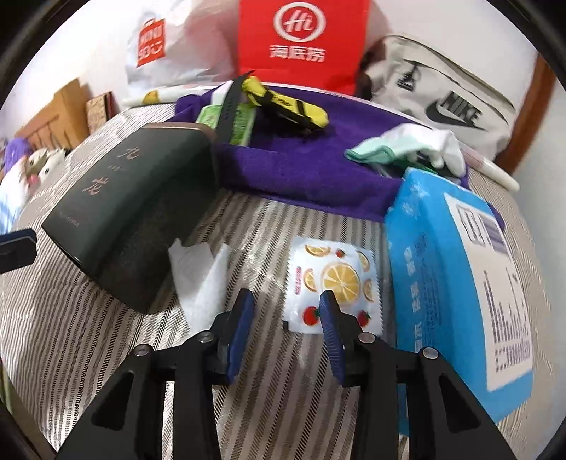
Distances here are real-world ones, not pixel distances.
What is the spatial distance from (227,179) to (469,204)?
182 mm

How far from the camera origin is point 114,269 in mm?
78

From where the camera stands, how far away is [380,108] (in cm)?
26.5

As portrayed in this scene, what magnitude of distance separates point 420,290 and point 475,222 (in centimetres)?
6.0

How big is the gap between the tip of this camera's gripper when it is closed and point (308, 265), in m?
0.03

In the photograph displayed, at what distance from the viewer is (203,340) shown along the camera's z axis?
0.241 ft

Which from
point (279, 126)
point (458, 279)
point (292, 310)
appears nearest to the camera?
point (458, 279)

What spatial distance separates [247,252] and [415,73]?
399 mm

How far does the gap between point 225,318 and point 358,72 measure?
42.7cm

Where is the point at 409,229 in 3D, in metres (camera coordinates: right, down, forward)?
(0.074, -0.007, 0.118)

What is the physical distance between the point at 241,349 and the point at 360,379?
0.157ft

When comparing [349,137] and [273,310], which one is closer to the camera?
[273,310]

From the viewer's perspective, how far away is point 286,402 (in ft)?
0.30

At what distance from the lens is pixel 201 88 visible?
0.947 feet

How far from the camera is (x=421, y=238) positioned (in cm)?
10.4

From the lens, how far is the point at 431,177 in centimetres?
12.0

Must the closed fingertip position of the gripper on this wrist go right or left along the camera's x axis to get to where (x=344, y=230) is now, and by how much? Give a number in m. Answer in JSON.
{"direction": "right", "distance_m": 0.042}

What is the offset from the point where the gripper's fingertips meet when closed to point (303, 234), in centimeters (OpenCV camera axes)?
(1.0, -4.1, 2.9)

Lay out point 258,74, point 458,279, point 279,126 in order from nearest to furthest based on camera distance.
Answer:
point 458,279 → point 279,126 → point 258,74

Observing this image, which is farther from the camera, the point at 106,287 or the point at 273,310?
the point at 273,310

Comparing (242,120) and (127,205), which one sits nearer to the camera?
(127,205)

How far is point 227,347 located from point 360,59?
17.16 inches

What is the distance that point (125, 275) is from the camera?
0.09 metres

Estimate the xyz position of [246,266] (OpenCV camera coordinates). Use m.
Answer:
(-0.027, 0.017, 0.139)

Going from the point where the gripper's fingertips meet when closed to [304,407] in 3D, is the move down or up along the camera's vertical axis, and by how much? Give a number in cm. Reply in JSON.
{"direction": "down", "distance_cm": 5.2}

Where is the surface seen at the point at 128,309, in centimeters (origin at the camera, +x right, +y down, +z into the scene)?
(-10.4, 4.5, 10.9)

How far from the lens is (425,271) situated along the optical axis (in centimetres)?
9.7
